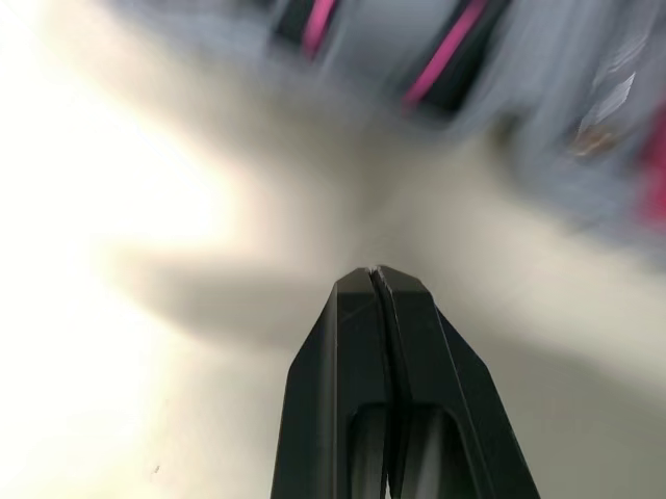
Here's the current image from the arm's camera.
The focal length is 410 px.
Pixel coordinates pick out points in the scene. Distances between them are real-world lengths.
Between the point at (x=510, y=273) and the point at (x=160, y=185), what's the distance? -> 97 millimeters.
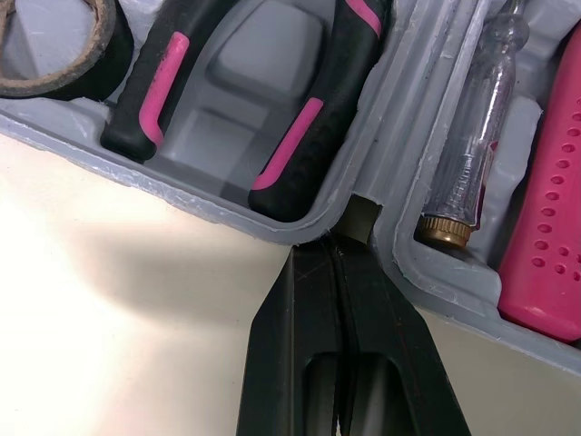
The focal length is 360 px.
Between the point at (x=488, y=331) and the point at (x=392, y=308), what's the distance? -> 30 millimeters.
